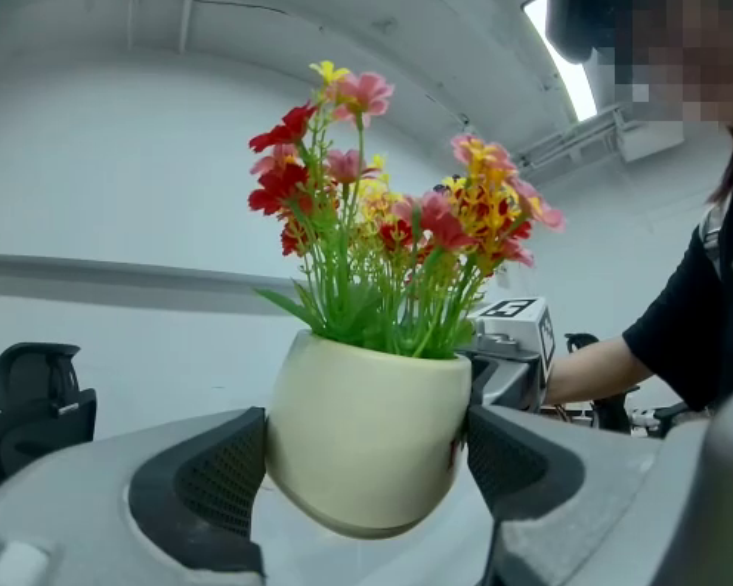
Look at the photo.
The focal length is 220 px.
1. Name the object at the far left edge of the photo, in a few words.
A black chair
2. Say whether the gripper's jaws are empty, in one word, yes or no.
No
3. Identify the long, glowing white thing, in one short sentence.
It is a ceiling light.
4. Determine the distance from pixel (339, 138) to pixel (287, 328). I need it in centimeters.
132
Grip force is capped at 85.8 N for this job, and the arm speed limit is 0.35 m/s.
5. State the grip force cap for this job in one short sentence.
The grip force cap is 85.8 N.
